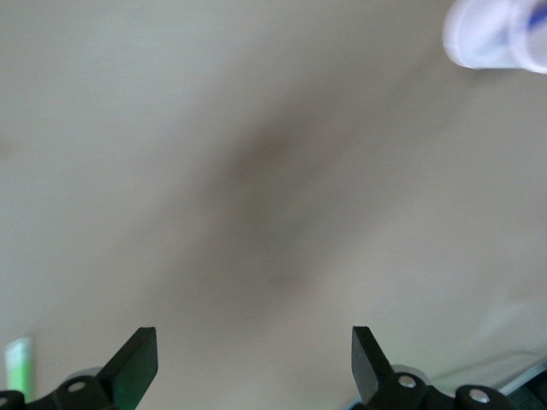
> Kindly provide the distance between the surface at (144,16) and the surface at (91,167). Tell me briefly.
About 16.3 centimetres apart.
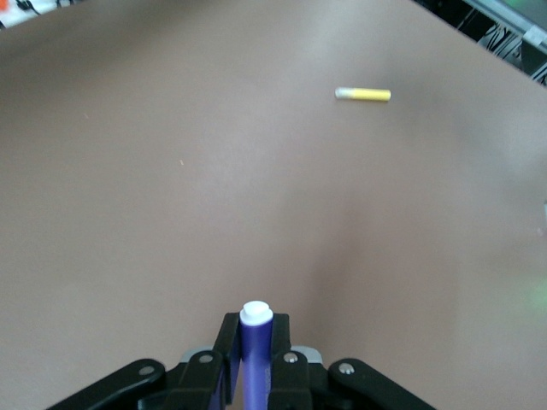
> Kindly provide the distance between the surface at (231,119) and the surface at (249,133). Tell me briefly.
About 3.7 centimetres apart.
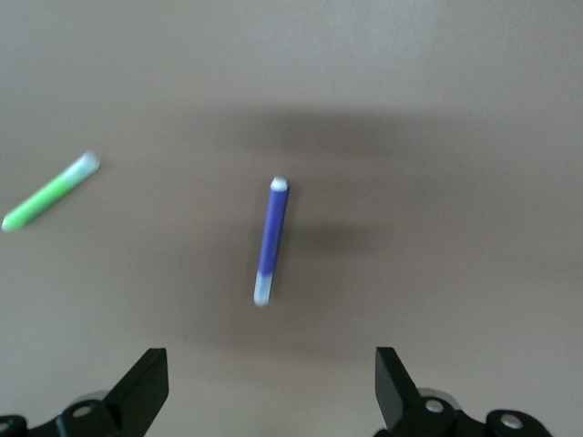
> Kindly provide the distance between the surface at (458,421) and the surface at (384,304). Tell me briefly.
About 26.0 centimetres apart.
